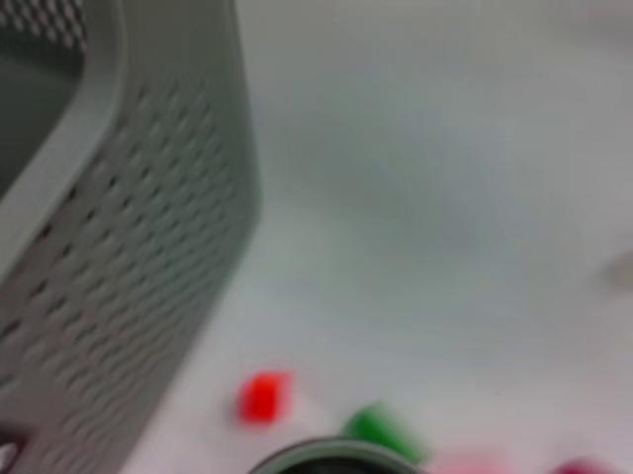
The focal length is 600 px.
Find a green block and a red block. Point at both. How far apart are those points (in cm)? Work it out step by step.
Green block: at (374, 425), depth ≈ 26.7 cm
Red block: at (264, 397), depth ≈ 27.2 cm
Difference in the image plane ≈ 5.0 cm
Depth difference = 27.2 - 26.7 = 0.5 cm
Straight-line distance = sqrt(difference in the image plane^2 + depth difference^2) = sqrt(5.0^2 + 0.5^2) = 5.0 cm
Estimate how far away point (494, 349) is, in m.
0.28
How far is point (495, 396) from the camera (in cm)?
27.3
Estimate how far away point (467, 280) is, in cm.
29.6
